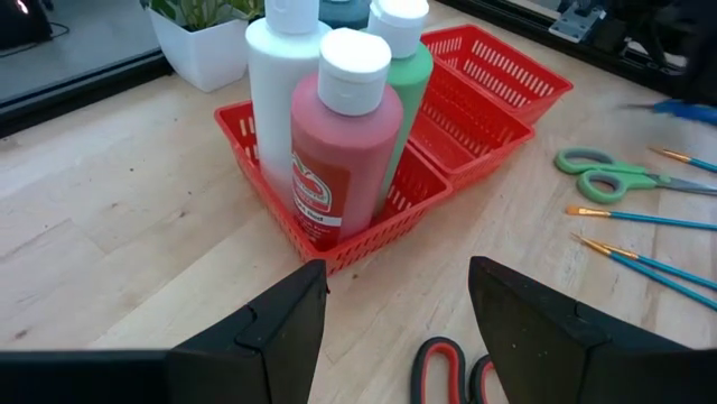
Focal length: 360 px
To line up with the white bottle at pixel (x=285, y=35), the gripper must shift left.
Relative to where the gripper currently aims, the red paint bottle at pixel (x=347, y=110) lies 1.6 cm to the left and 4.1 cm up.
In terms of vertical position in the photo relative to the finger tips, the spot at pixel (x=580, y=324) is further down.
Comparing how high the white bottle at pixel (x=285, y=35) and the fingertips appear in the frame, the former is higher.
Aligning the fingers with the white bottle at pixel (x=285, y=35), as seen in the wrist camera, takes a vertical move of 7.4 cm up.
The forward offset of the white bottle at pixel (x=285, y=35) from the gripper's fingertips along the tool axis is 10.4 cm.
